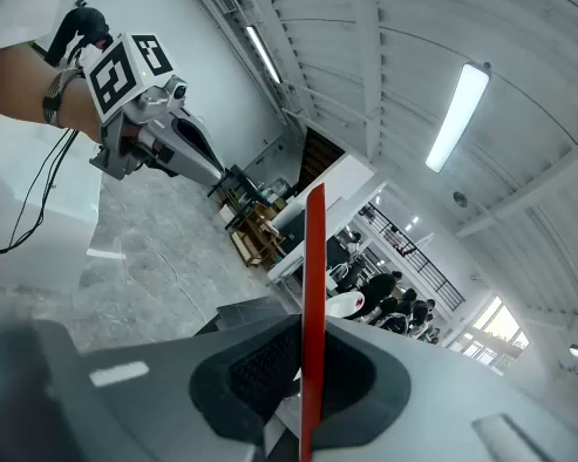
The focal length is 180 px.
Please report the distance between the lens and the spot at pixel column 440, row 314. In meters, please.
It's roughly 5.354 meters from the lens.

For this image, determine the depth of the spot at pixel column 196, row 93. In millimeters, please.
It's 3060 millimeters away.

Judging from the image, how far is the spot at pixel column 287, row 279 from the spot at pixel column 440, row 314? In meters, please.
It comes to 7.065 meters.

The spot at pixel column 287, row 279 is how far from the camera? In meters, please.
The camera is 2.941 meters from the spot at pixel column 287, row 279.

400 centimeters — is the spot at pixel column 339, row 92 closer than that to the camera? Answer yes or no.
Yes.

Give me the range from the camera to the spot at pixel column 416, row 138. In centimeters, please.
173.6 centimeters, roughly.

